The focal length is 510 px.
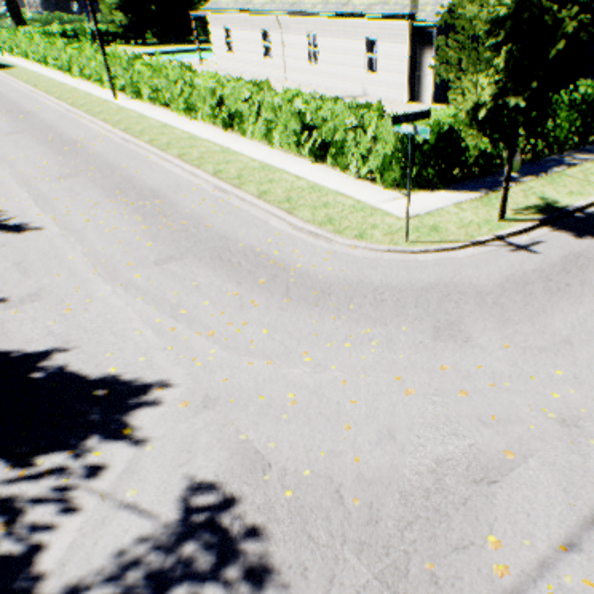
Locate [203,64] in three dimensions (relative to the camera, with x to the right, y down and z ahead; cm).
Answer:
(-677, -1726, 4372)

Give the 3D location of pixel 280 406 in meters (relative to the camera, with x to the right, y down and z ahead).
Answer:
(-0.21, 1.47, 6.72)

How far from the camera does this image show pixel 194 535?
5.03 metres

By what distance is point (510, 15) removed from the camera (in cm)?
950

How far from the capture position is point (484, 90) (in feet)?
34.1

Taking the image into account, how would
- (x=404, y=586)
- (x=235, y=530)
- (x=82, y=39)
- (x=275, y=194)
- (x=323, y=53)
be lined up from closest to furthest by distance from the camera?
(x=404, y=586), (x=235, y=530), (x=275, y=194), (x=323, y=53), (x=82, y=39)

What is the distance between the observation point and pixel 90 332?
8.84 m

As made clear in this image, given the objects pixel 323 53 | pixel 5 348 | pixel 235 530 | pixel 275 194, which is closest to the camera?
pixel 235 530

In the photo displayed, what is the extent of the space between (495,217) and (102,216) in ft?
31.6

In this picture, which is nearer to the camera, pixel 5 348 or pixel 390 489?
pixel 390 489

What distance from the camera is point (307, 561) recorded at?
462cm

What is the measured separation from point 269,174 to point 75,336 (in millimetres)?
8825

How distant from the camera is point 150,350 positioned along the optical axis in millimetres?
8202

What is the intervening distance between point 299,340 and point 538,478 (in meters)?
4.13

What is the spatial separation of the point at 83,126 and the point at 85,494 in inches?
849

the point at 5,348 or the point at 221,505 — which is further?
the point at 5,348

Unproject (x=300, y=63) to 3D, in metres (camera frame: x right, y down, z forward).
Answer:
(0.47, -13.03, 31.99)

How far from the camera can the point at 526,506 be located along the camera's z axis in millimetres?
4873

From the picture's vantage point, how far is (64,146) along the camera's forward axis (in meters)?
21.1

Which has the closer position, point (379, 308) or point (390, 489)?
point (390, 489)

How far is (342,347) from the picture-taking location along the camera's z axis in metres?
7.83

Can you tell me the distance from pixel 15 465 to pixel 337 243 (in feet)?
24.3

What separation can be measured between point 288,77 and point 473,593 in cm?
3332
